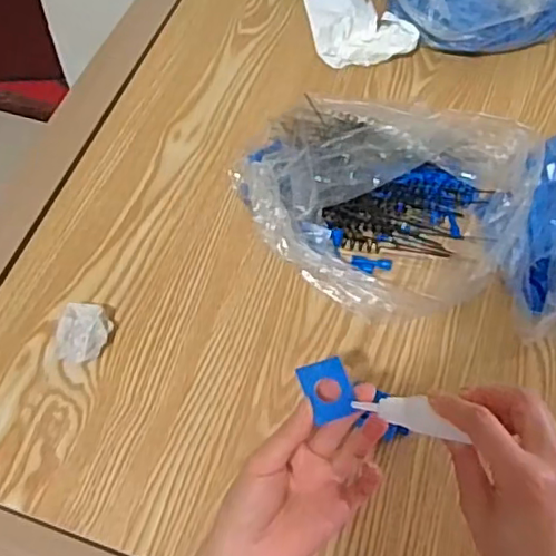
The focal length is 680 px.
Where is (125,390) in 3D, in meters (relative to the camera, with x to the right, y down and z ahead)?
(-0.128, 0.094, 0.574)

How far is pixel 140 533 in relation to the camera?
524 mm

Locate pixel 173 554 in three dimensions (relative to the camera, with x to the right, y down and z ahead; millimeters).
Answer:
(-78, 204, 516)

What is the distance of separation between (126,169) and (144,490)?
31.6cm

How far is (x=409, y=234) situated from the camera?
648 millimetres

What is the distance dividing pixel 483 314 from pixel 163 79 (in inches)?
16.76

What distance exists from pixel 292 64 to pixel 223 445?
1.405ft

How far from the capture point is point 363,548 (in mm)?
523

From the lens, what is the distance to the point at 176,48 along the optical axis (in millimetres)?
772

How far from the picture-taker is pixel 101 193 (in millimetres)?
671

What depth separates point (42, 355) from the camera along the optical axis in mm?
588

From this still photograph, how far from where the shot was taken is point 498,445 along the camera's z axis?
1.271ft

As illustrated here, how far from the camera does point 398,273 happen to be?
63.3 cm

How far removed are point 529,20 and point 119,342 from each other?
55.2 cm

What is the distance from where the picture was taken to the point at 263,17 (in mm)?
791

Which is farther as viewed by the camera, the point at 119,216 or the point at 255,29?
the point at 255,29

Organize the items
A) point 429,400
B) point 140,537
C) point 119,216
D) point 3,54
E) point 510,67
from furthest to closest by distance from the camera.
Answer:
1. point 3,54
2. point 510,67
3. point 119,216
4. point 140,537
5. point 429,400

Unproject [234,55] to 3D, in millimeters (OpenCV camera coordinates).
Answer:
(-50, -256, 765)

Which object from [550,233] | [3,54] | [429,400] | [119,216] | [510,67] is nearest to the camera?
[429,400]

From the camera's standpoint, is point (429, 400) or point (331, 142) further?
point (331, 142)

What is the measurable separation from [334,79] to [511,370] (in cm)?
36.5

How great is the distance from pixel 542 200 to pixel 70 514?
19.24 inches

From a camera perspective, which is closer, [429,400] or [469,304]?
[429,400]
